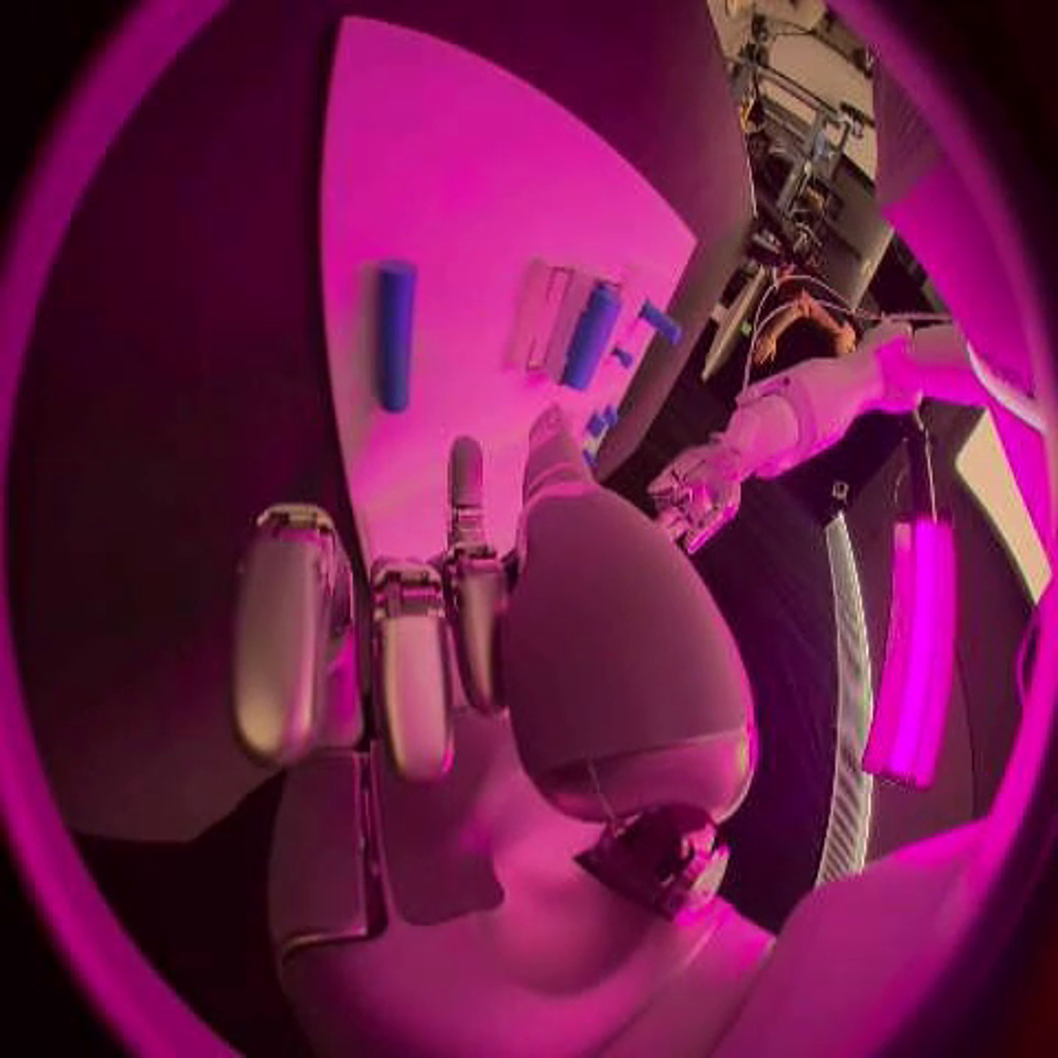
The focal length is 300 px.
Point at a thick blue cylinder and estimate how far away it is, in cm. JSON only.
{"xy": [395, 276], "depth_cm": 8.2}
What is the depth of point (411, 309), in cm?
9.4
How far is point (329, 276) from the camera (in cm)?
7.5
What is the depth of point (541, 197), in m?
0.111
